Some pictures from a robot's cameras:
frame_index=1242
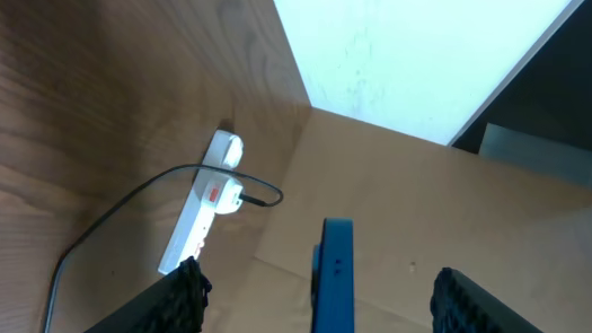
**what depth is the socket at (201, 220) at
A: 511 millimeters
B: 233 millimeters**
A

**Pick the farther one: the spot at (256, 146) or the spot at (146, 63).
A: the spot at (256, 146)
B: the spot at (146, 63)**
A

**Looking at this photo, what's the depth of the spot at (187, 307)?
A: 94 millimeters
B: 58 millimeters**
A

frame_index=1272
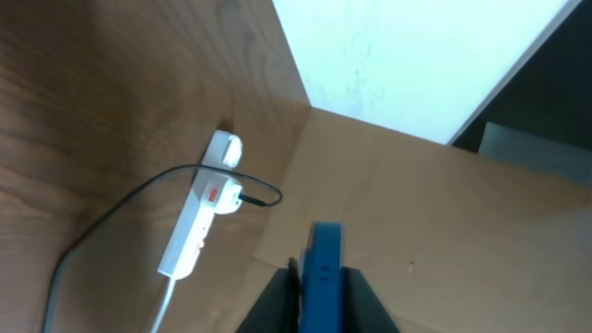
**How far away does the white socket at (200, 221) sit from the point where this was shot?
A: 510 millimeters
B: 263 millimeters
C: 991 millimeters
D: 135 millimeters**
A

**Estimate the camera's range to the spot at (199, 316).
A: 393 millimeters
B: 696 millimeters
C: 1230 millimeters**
B

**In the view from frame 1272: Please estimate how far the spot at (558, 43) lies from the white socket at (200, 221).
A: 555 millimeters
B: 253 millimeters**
A

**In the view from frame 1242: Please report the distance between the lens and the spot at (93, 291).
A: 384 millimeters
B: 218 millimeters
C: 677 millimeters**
A

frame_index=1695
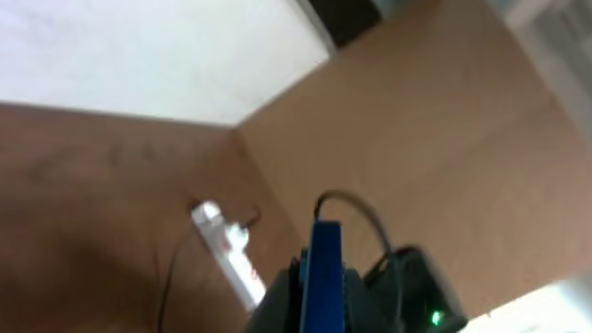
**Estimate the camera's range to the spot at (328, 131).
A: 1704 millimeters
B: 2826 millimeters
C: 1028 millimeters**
C

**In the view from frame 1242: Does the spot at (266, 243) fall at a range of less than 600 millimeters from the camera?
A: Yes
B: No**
B

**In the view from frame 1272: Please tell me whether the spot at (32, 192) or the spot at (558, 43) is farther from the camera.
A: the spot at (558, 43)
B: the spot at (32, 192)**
A

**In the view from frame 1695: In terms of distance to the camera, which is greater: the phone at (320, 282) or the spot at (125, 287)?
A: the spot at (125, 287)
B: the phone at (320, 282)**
A

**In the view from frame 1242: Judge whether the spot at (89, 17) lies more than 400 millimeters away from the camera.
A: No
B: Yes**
A

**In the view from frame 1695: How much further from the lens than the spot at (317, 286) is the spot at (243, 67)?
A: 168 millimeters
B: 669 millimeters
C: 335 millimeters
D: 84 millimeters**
B

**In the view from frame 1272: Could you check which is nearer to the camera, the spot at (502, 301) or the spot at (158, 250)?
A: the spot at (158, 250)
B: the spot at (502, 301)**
A

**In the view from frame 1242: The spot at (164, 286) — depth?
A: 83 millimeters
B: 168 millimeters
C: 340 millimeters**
A

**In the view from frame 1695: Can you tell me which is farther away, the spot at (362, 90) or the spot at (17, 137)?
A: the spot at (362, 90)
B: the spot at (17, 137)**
A

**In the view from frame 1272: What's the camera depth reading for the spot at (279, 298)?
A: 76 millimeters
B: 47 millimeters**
A

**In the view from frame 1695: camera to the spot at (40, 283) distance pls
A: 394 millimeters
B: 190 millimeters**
A

